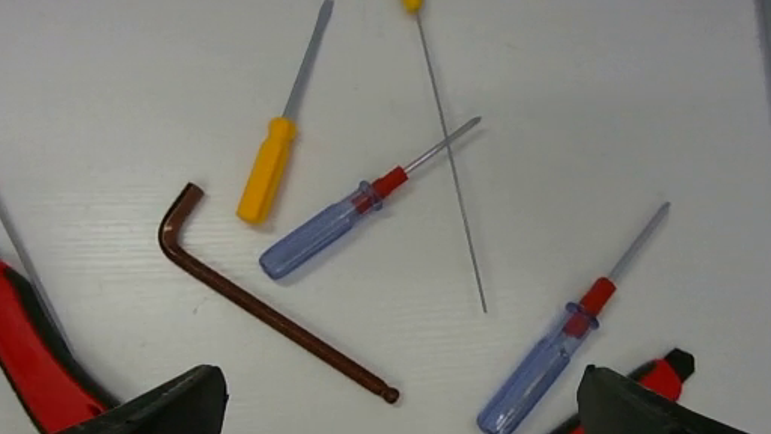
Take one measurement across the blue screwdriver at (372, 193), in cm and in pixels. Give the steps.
Physical size ≈ 16.2 cm
Endpoints: (265, 270), (479, 118)
Size in pixels = √((479 − 265)² + (270 − 118)²) = 262 px
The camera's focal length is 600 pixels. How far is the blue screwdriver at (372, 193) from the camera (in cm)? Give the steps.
Distance from the camera = focal length × physical size / size in pixels = 600 × 16.2 / 262 = 37.1 cm
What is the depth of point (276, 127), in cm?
35.5
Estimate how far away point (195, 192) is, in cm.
35.4
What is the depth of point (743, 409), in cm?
37.0
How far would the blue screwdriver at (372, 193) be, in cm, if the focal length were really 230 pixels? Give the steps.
Distance from the camera = focal length × physical size / size in pixels = 230 × 16.2 / 262 = 14.2 cm
